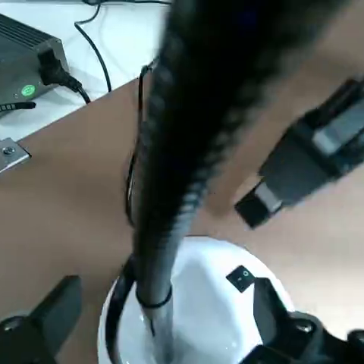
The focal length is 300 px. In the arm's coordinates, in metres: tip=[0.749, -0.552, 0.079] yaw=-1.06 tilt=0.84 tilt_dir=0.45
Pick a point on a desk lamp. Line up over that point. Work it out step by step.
Desk lamp: pixel (221, 326)
Where the gripper would land: (168, 319)
Gap right in the image ~ 0.037 m
Gap up in the image ~ -0.006 m
Image right, in the arm's axes = (cos(yaw), sin(yaw)) = (cos(-1.06), sin(-1.06)) = (0.489, -0.872)
Image up, in the arm's axes = (-sin(yaw), cos(yaw)) = (0.872, 0.489)
Move = gap right * image right + gap up * image up = 0.037 * (0.489, -0.872) + (-0.006) * (0.872, 0.489) = (0.013, -0.035) m
Target = tip + move = (0.749, -0.552) + (0.013, -0.035) = (0.762, -0.587) m
Length of the move = sqrt(0.013**2 + (-0.035)**2) = 0.037 m
Lined up already (within 0.02 m)? 0.037 >= 0.02, so no
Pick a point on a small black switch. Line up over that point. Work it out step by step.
Small black switch: pixel (239, 279)
Where the gripper would land: (168, 319)
Gap right in the image ~ 0.052 m
Gap up in the image ~ 0.027 m
Image right, in the arm's axes = (cos(yaw), sin(yaw)) = (cos(-1.06), sin(-1.06)) = (0.489, -0.872)
Image up, in the arm's axes = (-sin(yaw), cos(yaw)) = (0.872, 0.489)
Move = gap right * image right + gap up * image up = 0.052 * (0.489, -0.872) + 0.027 * (0.872, 0.489) = (0.049, -0.032) m
Target = tip + move = (0.749, -0.552) + (0.049, -0.032) = (0.798, -0.584) m
Length of the move = sqrt(0.049**2 + (-0.032)**2) = 0.059 m
Lined up already (within 0.02 m)? 0.059 >= 0.02, so no
